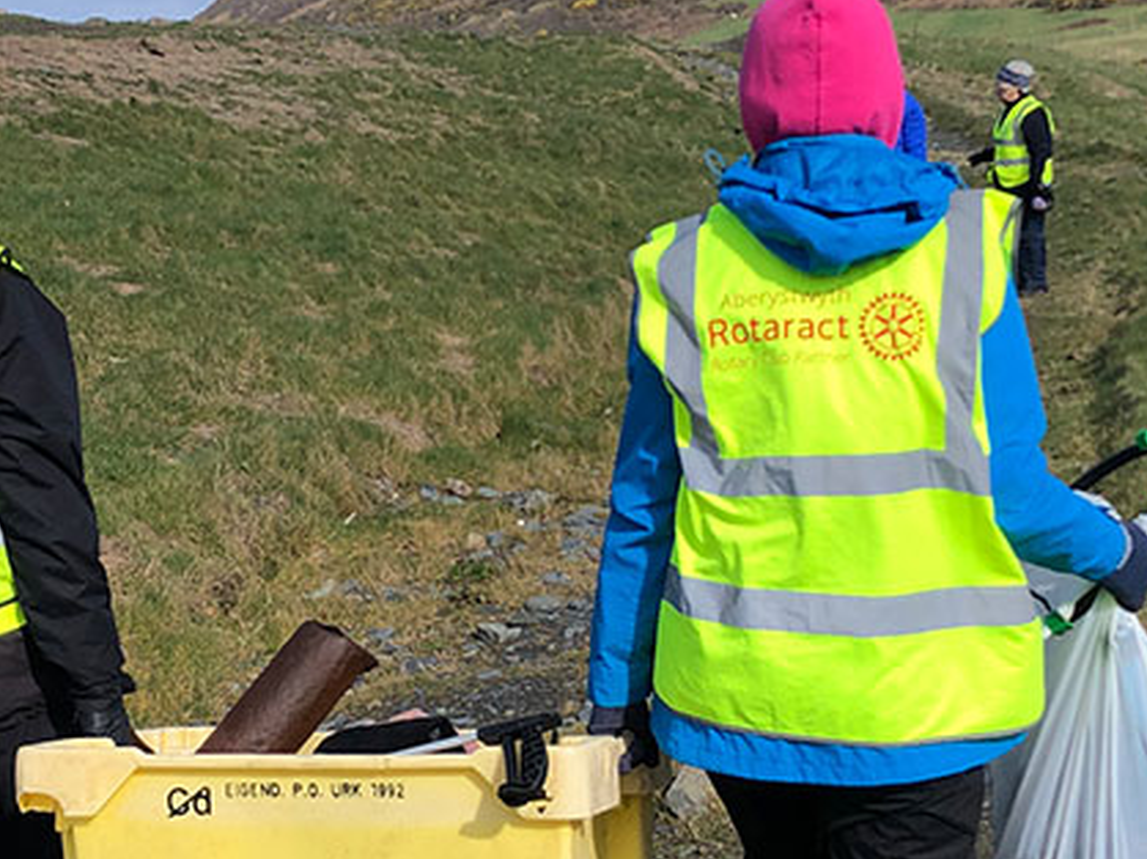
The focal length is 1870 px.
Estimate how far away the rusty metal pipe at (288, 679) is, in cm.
389.8
